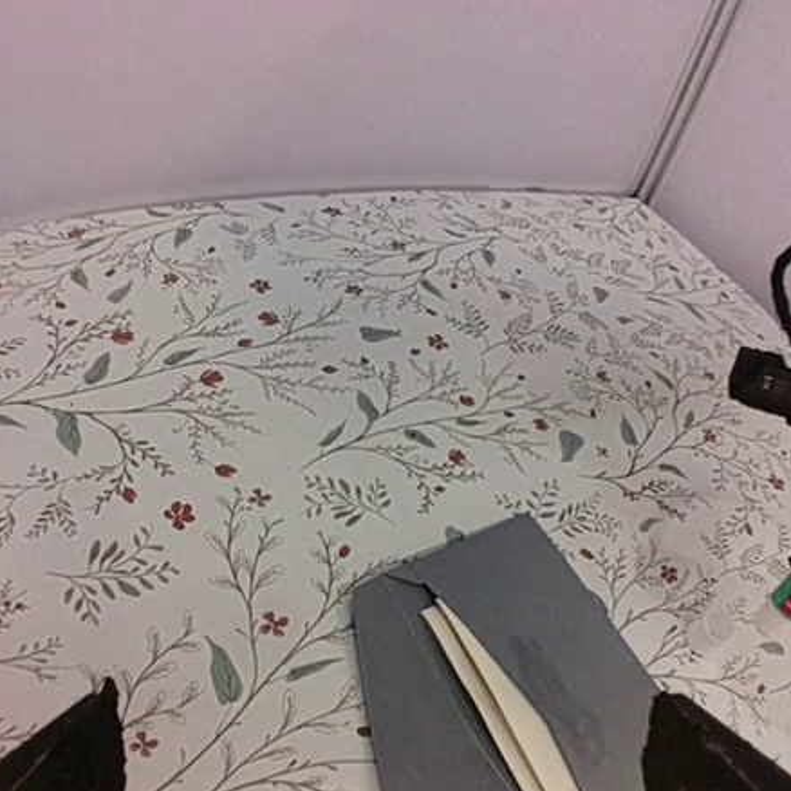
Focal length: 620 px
Looking down the gripper's axis, how far ahead of the tips is the envelope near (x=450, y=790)? -> Approx. 89 mm.
Relative to where the hand is now, is the envelope left or right? -> Right.
